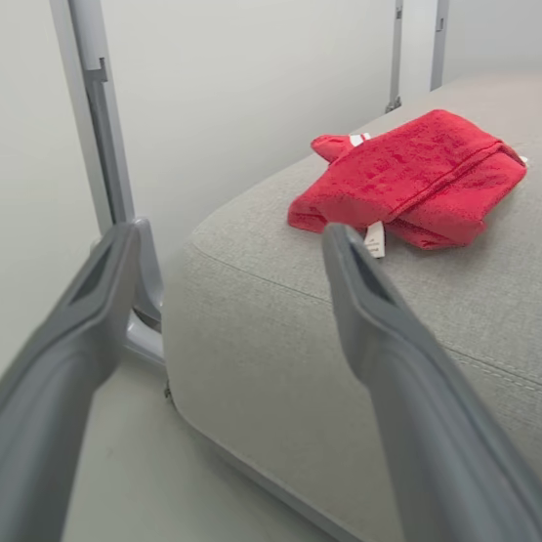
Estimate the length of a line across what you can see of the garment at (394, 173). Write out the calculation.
Real size ≈ 14.9 cm
Endpoints: (329, 163), (510, 191)
Size in pixels = √((510 - 329)² + (191 - 163)²) = 183 px
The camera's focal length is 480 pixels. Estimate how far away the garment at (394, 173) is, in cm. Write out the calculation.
Depth = focal length × real size / size in pixels = 480 × 14.9 / 183 = 39.1 cm
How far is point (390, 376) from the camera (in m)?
0.074
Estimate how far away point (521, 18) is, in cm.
109.7
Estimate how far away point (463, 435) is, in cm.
6.0
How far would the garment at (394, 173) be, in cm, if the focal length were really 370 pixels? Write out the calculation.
Depth = focal length × real size / size in pixels = 370 × 14.9 / 183 = 30.1 cm
